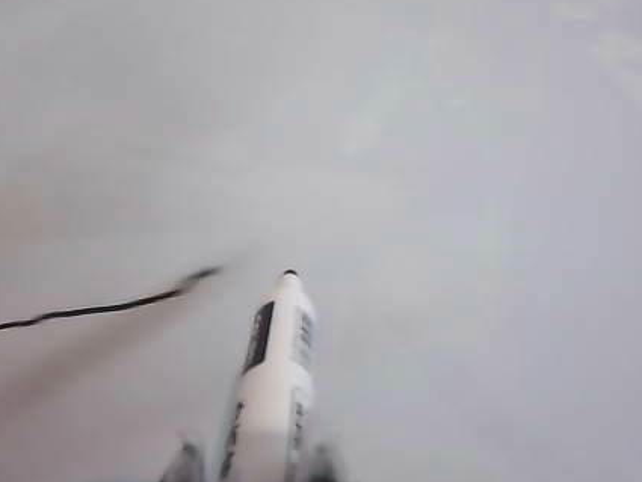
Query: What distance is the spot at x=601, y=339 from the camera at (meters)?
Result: 0.226m
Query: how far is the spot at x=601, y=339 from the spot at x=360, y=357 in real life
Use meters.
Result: 0.080m
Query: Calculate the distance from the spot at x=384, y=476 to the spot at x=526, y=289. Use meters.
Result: 0.093m
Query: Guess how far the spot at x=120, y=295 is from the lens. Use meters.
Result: 0.258m
